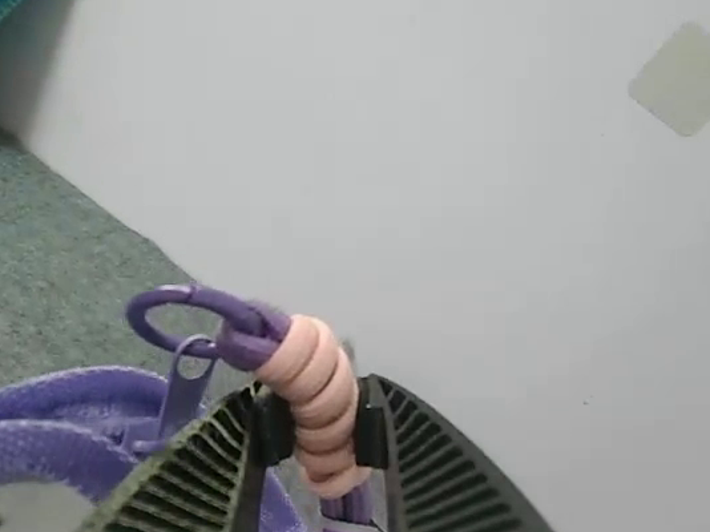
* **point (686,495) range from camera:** 0.456 m
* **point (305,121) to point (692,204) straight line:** 0.302 m
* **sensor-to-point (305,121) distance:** 0.504 m
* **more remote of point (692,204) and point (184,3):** Point (184,3)
